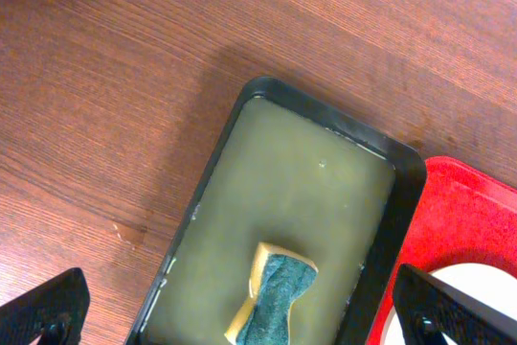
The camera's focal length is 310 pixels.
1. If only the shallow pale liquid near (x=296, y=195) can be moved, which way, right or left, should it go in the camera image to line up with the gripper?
left
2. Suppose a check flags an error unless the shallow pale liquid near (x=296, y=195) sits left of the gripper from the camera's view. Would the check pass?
no
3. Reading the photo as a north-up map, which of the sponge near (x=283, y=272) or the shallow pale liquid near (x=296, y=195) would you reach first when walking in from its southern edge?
the sponge
